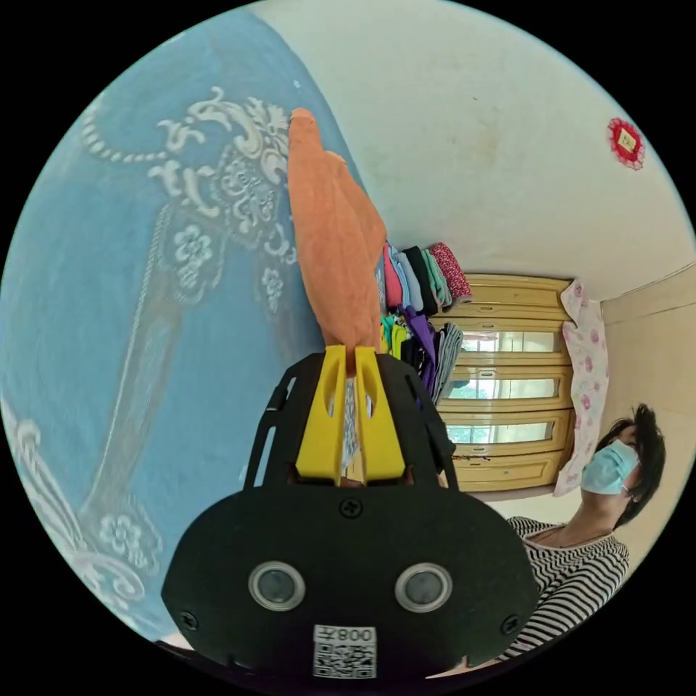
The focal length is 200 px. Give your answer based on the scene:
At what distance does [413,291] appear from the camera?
109.7cm

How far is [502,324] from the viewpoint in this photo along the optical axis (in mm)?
1495

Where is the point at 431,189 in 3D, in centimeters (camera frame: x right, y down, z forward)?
(37.7, -76.2, 71.7)

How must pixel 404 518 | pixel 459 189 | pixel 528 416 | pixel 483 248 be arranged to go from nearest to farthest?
pixel 404 518 → pixel 459 189 → pixel 483 248 → pixel 528 416

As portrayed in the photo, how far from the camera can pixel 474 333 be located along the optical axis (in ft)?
5.280

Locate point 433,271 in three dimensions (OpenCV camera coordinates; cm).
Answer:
(48.7, -48.7, 108.6)

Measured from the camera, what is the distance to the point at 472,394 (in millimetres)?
1655

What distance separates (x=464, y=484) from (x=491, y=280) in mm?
2062

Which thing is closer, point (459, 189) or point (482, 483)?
point (459, 189)

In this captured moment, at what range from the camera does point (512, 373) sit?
1525 mm

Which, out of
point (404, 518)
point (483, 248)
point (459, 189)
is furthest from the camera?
point (483, 248)

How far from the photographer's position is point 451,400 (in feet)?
5.617

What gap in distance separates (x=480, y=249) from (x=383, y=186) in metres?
0.910

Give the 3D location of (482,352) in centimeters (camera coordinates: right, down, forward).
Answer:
(118.8, -1.5, 161.0)

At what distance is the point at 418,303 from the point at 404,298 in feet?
0.308

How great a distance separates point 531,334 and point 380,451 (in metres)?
2.186

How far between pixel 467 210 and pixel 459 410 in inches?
63.02

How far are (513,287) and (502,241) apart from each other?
2.062 feet

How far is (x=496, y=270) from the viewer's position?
4.819ft

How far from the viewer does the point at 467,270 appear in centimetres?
156.0

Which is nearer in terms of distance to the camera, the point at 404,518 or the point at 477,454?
the point at 404,518

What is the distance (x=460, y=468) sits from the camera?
1.720 metres

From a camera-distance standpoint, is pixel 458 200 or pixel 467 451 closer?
pixel 458 200
